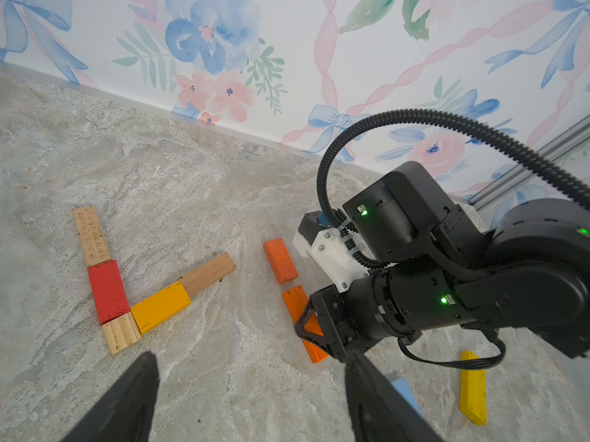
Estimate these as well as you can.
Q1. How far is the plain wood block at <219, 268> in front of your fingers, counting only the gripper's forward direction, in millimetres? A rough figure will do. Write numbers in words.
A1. Two hundred twenty-seven millimetres

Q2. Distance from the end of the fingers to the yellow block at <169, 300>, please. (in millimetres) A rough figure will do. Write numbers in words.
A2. Two hundred forty-seven millimetres

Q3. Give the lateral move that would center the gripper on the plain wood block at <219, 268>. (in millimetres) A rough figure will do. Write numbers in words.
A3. Forty-five millimetres left

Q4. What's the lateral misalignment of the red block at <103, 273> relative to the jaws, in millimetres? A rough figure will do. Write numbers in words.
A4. One hundred sixty-six millimetres left

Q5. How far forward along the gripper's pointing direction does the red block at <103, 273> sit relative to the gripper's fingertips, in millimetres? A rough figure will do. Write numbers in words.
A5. One hundred eighty millimetres

